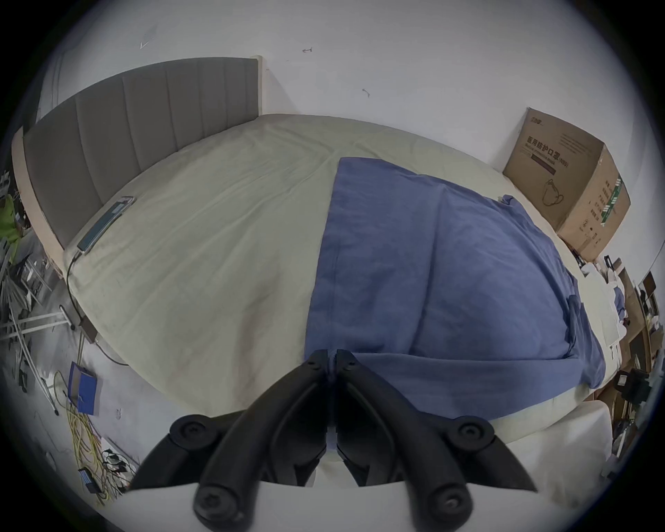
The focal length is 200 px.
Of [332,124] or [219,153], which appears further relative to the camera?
[332,124]

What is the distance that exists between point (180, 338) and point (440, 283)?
0.260 metres

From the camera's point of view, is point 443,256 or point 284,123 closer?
point 443,256

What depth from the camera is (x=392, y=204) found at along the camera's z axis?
0.282 m

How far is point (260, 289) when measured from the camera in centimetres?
17.2

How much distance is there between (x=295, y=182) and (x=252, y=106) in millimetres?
922

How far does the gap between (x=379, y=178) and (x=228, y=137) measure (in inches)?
21.58

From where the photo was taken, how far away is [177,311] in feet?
0.472

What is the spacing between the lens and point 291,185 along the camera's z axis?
0.298 m

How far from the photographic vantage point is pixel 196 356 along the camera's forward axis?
12.3 cm

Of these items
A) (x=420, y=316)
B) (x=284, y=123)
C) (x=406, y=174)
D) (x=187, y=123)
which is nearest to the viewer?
(x=420, y=316)

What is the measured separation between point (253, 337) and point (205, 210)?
211 millimetres

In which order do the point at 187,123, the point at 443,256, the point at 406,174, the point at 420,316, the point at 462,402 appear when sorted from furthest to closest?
the point at 187,123
the point at 406,174
the point at 443,256
the point at 420,316
the point at 462,402

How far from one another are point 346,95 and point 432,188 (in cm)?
87.8

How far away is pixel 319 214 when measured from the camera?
25.3cm

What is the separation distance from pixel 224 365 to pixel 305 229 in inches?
6.65

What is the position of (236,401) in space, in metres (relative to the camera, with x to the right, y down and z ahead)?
(-0.070, 0.097, 0.109)

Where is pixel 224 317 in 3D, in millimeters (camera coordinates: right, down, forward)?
(-94, 43, 150)

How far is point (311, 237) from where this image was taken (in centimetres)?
22.3

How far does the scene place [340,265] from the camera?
0.197 metres

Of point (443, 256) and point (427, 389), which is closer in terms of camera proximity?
point (427, 389)

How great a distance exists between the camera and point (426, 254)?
22.0 cm

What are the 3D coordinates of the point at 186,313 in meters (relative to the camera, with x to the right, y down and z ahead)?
(-0.134, 0.043, 0.145)
